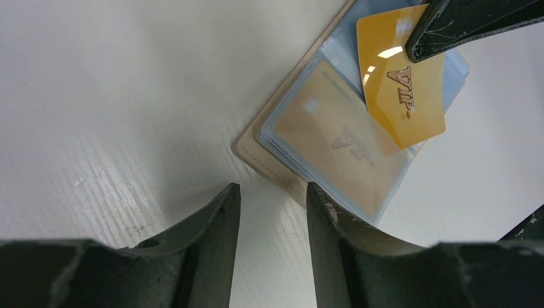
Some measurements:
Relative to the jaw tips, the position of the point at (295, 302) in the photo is lower.
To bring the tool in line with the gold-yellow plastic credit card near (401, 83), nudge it right.
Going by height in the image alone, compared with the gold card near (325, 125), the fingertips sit lower.
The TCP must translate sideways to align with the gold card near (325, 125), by 3.0 cm to the right.
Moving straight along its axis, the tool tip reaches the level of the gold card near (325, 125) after 3.4 cm.
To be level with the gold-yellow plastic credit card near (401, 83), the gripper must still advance 6.1 cm.
